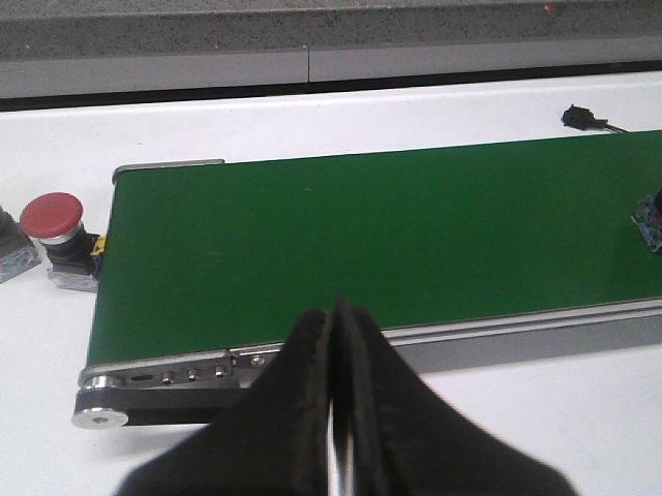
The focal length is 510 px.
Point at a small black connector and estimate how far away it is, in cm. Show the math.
Position in the image: (579, 118)
Opposite edges: (563, 114), (624, 129)
Size in pixels = √((624 − 563)² + (129 − 114)²) = 63 px
Actual size ≈ 6.5 cm
Depth = focal length × actual size ÷ size in pixels = 510 × 6.5 ÷ 63 = 52.6 cm
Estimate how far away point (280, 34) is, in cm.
48.5
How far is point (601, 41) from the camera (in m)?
0.553
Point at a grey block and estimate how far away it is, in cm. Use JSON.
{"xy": [11, 243], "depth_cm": 36.8}
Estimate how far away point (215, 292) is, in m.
0.309
